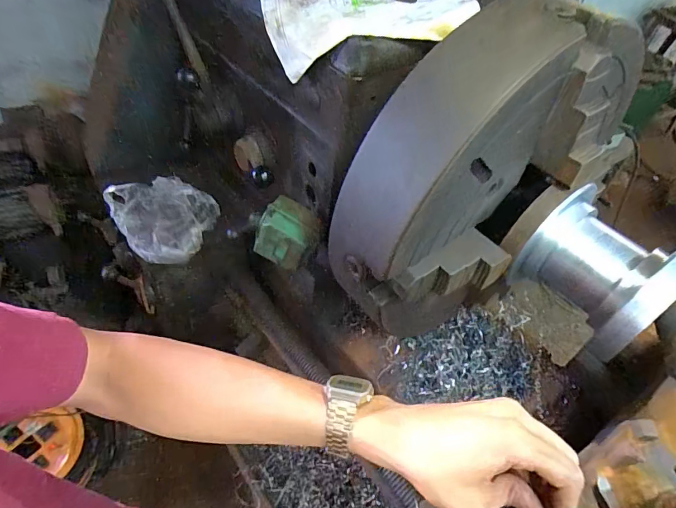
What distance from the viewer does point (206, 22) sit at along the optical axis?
636mm

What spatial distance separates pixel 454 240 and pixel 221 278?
0.541 m

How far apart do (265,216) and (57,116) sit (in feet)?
3.716

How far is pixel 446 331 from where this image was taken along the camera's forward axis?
86.2cm

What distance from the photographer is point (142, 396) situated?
335 millimetres

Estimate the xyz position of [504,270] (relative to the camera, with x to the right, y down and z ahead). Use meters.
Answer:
(0.214, 0.021, 0.552)

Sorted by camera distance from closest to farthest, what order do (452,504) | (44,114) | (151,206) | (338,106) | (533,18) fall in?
1. (452,504)
2. (533,18)
3. (338,106)
4. (151,206)
5. (44,114)

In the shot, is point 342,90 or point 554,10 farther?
point 342,90

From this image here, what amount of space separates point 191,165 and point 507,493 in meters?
0.990

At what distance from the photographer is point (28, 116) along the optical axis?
138.1cm

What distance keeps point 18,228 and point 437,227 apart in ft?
3.312

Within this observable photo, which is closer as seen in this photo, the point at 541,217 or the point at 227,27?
the point at 541,217

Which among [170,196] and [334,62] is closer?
[334,62]

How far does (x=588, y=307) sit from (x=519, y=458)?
33.9cm

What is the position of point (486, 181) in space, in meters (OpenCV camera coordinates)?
(0.172, -0.083, 0.494)

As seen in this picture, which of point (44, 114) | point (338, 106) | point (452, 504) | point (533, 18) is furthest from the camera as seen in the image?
point (44, 114)

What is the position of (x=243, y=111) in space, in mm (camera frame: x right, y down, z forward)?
(-160, -242, 726)

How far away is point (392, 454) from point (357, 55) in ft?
1.449

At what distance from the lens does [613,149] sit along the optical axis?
1.817 metres

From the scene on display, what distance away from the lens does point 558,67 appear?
430 mm

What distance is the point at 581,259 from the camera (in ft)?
1.720

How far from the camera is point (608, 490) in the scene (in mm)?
325

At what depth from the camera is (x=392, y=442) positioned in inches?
11.48
